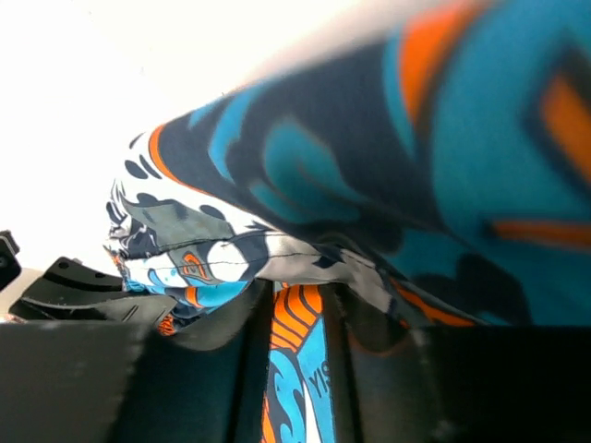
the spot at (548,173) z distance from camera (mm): 67
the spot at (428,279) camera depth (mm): 100
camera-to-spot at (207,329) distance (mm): 75
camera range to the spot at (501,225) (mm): 77
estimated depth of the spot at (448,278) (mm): 95
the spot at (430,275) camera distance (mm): 98
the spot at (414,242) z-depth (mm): 93
